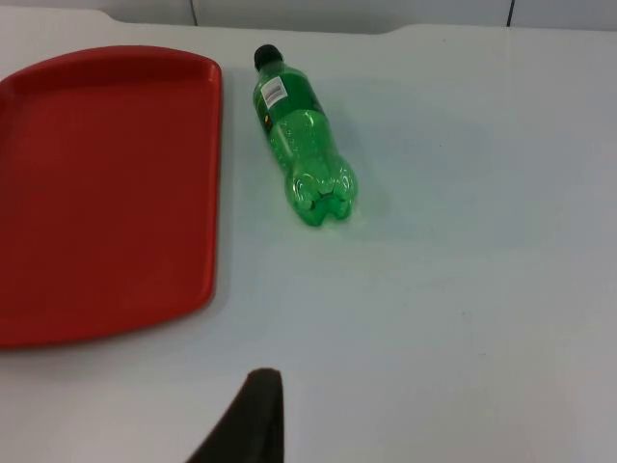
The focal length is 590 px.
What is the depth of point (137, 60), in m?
0.665
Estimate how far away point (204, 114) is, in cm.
63.0
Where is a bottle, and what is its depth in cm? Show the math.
Position in the image: (320, 178)
Edge pixels: (270, 144), (328, 123)
Apparent size = √((328 − 270)² + (144 − 123)²) = 62 px
Real size ≈ 5.6 cm
Distance from the camera = focal length × real size ÷ apparent size = 590 × 5.6 ÷ 62 = 53.3 cm
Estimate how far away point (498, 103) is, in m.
0.615
